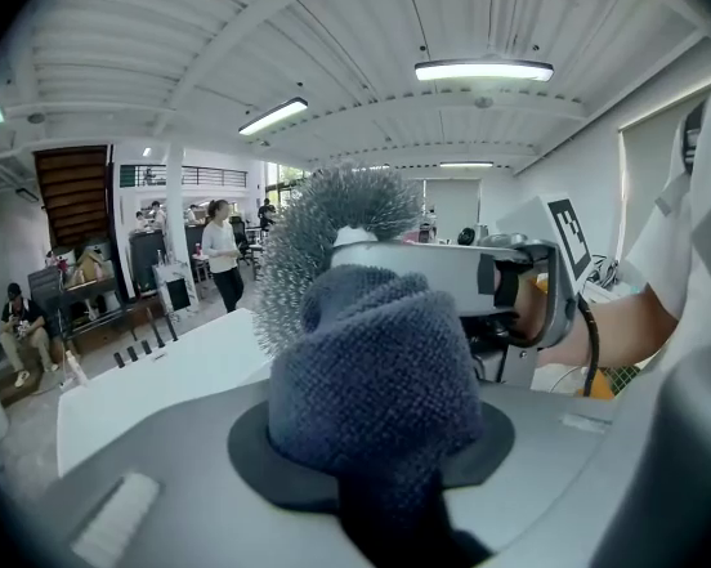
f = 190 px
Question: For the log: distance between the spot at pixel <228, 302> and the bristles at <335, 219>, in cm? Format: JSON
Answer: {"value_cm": 245.9}

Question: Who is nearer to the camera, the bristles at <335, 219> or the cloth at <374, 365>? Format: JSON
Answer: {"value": "cloth"}

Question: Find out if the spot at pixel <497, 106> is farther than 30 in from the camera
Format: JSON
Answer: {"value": true}

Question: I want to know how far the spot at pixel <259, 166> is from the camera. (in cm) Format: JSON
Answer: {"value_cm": 465.7}

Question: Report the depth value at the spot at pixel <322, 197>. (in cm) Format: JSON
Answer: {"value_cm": 9.4}

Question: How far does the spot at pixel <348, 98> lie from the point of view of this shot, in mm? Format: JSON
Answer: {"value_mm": 1781}

